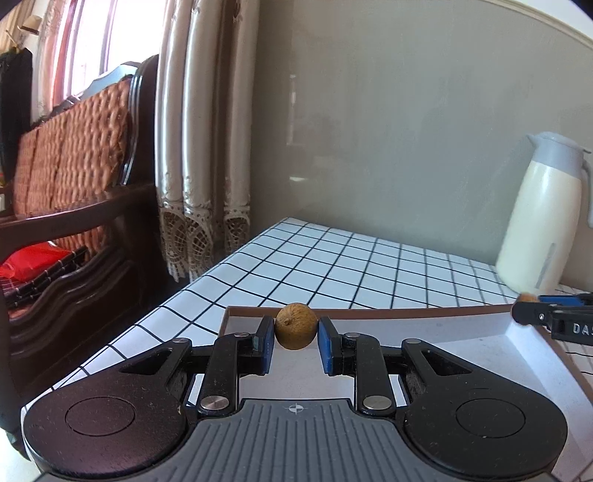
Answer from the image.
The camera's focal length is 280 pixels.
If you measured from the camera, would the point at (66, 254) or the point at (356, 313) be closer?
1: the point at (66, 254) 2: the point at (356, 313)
2
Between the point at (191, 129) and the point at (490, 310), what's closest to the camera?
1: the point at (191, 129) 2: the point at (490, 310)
2
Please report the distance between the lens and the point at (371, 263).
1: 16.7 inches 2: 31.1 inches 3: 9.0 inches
1
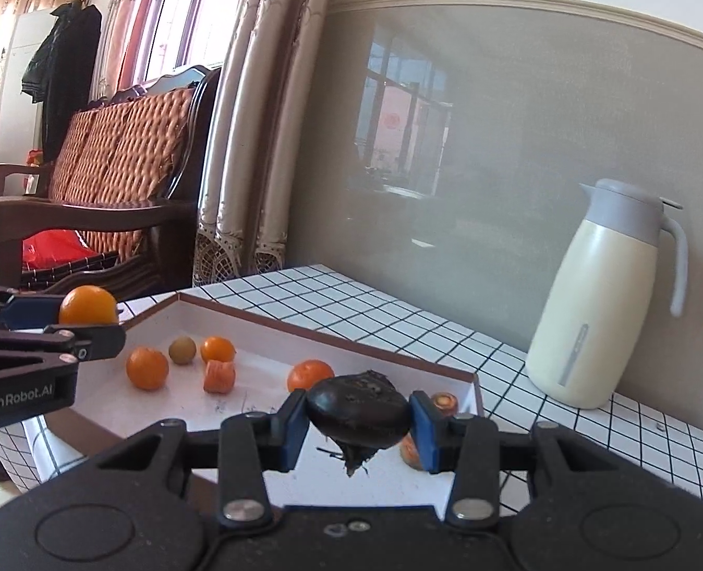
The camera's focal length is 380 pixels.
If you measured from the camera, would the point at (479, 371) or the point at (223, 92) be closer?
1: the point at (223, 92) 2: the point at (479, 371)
2
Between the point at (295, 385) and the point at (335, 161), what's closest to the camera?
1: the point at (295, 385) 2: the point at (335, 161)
1
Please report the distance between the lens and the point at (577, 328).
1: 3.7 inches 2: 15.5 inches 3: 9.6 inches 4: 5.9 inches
2
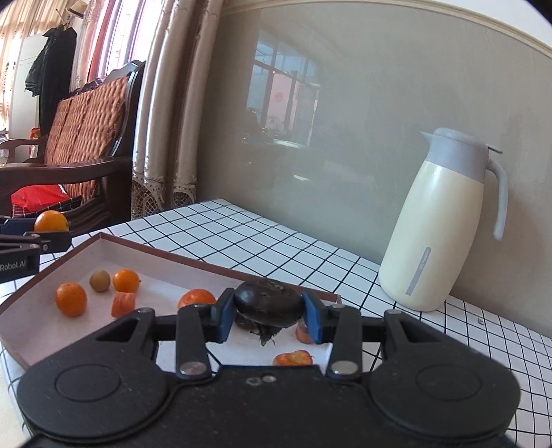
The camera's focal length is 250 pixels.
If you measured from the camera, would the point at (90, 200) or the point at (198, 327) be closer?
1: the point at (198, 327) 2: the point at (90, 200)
1
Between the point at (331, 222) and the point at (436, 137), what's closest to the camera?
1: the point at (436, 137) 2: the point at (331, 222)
1
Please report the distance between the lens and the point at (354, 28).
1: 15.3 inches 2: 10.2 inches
1
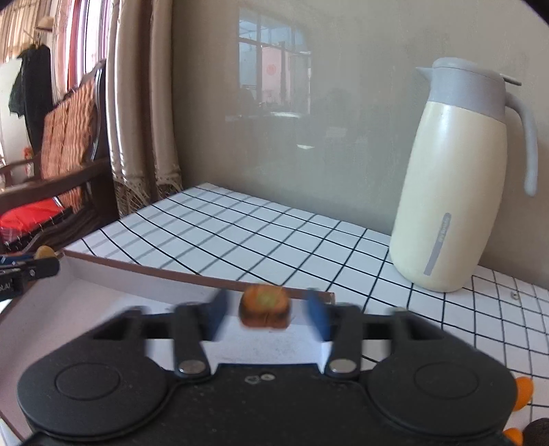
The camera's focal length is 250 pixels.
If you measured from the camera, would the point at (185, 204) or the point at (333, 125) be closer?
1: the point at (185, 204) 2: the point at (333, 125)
2
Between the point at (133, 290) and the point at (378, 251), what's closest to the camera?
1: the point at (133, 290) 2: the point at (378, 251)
1
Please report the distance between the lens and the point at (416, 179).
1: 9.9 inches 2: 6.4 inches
1
